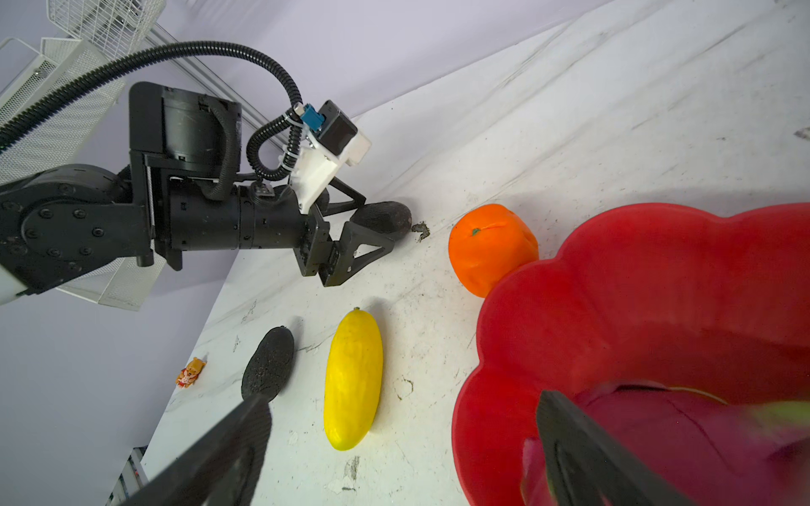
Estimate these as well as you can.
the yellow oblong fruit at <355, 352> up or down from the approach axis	down
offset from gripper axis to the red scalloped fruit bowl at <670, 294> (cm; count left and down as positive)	(-18.0, 2.4)
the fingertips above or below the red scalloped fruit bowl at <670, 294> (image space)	below
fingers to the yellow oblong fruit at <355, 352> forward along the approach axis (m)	0.145
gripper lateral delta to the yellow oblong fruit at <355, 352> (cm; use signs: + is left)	4.1
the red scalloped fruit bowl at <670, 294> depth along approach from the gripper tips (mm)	90
